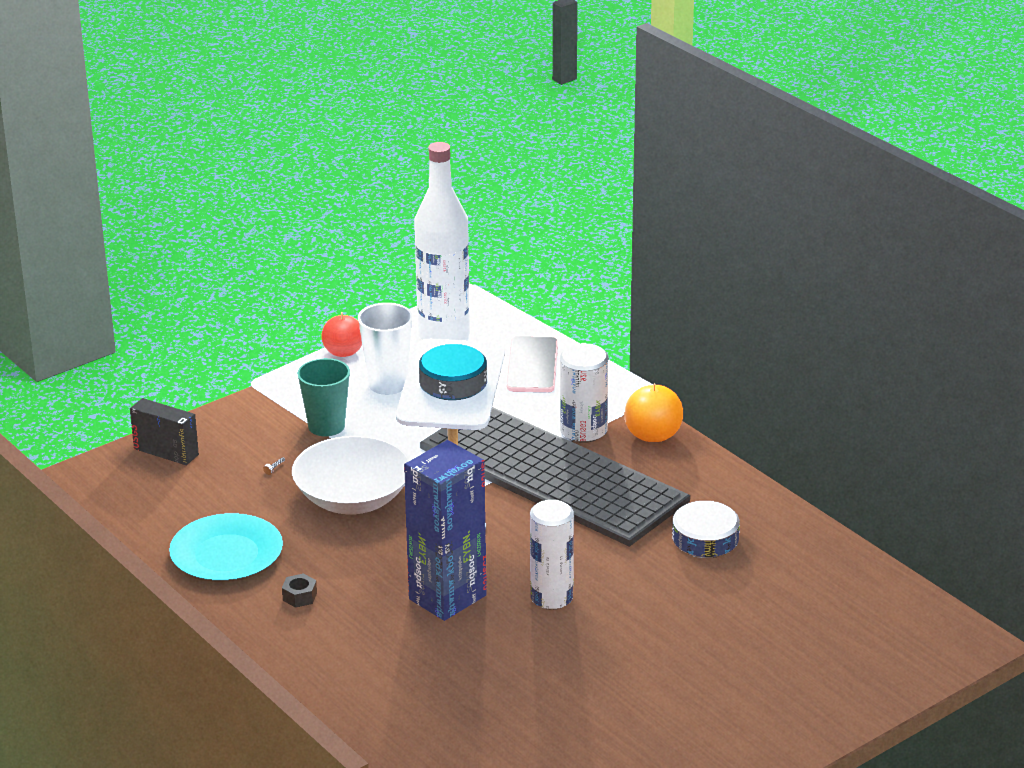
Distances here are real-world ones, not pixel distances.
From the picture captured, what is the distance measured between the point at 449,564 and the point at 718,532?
1.190 feet

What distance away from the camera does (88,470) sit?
3404mm

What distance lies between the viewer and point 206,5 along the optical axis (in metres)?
6.784

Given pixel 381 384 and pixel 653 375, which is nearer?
pixel 381 384

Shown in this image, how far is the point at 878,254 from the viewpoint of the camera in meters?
3.508

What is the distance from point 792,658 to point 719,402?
36.33 inches

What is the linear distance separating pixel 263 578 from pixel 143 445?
1.118 feet

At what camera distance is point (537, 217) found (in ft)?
18.936

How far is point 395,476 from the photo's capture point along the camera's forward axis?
3.351 metres

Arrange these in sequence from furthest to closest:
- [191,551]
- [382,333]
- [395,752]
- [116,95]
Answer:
[116,95], [382,333], [191,551], [395,752]

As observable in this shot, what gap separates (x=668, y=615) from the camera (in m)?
3.126

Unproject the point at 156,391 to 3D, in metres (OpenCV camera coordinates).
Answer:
(-0.722, 0.015, 5.160)

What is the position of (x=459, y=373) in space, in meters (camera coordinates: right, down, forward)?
(-0.064, -0.013, 3.111)

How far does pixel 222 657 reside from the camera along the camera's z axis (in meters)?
2.508

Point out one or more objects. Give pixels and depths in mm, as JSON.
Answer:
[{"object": "phone", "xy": [532, 364], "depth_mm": 3606}]

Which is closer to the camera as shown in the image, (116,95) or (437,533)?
(437,533)

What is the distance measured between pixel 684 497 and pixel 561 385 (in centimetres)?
24.0

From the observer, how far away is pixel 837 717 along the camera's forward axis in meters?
2.960
